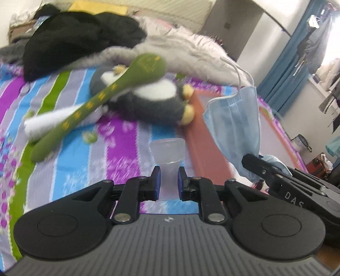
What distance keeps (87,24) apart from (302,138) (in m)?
2.53

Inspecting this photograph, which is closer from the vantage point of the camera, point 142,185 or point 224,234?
point 224,234

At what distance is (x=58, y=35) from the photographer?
384 mm

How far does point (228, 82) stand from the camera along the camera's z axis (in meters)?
0.82

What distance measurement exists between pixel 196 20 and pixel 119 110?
74.29 inches

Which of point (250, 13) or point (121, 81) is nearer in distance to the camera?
point (121, 81)

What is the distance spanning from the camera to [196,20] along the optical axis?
163.0 centimetres

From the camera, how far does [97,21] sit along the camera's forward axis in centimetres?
48.4

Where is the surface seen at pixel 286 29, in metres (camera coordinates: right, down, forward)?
(1.633, -1.456, 1.395)

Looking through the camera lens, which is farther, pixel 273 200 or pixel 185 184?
pixel 185 184

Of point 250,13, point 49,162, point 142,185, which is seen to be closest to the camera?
point 142,185

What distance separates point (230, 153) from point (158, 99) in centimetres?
27.2

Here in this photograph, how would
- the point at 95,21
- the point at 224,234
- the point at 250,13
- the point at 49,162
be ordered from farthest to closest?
the point at 250,13 > the point at 95,21 > the point at 49,162 > the point at 224,234

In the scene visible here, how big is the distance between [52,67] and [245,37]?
80.64 inches

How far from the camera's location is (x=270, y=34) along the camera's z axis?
1.48 m

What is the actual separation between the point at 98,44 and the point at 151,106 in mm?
370

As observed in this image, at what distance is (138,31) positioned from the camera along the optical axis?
2.577 ft

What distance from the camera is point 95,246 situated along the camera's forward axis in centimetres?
4.0

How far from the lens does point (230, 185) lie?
8.9 centimetres

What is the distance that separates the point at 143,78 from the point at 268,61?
2.30 m

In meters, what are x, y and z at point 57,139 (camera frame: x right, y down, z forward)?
(-0.255, 0.013, 0.296)

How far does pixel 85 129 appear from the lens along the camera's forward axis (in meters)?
0.38

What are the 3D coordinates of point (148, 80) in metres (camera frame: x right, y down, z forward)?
(-0.058, -0.144, 0.415)
